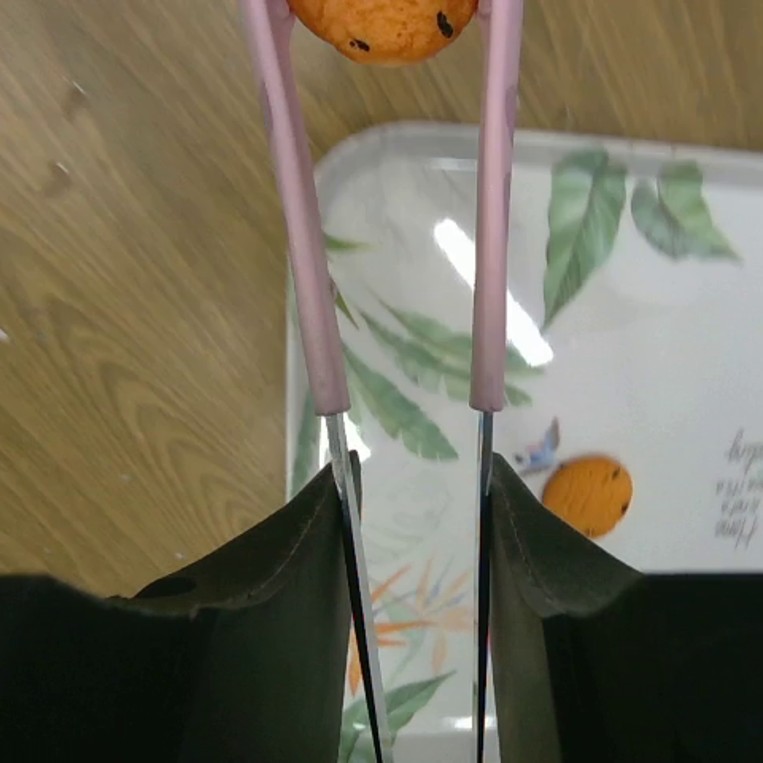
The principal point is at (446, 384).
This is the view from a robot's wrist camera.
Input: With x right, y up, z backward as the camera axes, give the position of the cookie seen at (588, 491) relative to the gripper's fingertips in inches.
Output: 2.7, -1.1, -5.0
